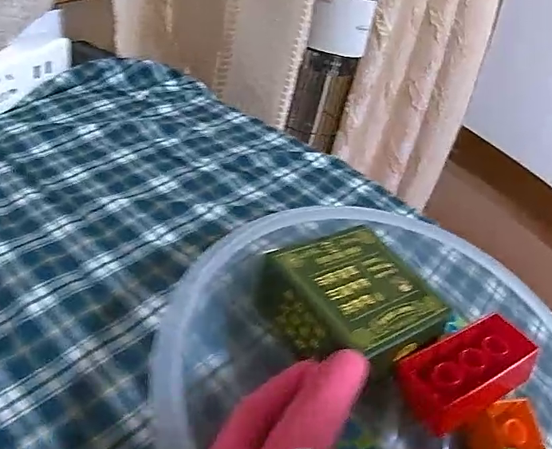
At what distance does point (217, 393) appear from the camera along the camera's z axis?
0.19 metres

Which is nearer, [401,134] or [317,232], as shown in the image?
[317,232]

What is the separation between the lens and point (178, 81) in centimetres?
42.9

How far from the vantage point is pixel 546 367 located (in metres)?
0.24

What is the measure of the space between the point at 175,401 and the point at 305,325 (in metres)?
0.07

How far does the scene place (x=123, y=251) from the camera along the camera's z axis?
0.24 metres

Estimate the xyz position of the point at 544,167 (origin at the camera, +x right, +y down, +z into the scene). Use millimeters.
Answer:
(1374, -346, 2221)

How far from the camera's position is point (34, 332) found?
18.7cm

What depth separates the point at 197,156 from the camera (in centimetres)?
33.0

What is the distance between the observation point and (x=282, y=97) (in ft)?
1.78

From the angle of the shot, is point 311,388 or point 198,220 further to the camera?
point 198,220

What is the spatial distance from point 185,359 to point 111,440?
0.04 metres

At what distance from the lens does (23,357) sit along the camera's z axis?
0.18 m

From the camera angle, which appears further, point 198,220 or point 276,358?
point 198,220

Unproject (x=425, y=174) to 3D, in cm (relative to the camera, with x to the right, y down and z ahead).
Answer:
(44.9, -15.9, 142.0)

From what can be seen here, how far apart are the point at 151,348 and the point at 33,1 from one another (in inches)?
10.57

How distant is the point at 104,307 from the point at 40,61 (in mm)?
251

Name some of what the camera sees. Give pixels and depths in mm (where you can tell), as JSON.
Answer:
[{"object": "red brick", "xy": [469, 371], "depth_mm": 190}, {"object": "clear plastic bowl", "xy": [163, 367]}]
